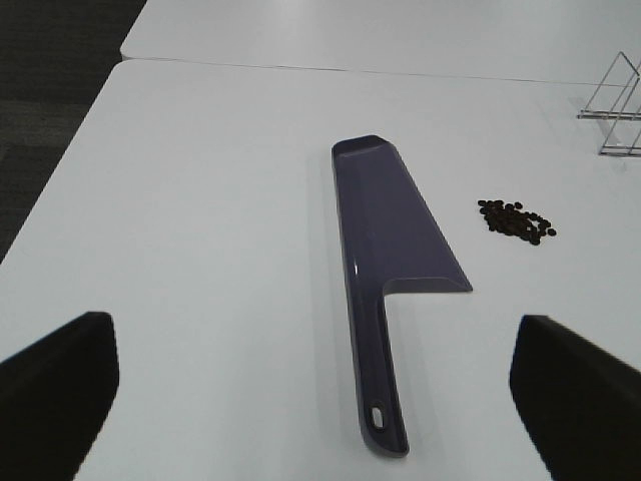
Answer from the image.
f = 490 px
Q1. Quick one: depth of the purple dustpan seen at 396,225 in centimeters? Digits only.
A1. 47.4

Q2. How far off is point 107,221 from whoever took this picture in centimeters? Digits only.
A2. 46.7

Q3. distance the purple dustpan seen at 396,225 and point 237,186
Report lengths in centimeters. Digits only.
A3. 16.4

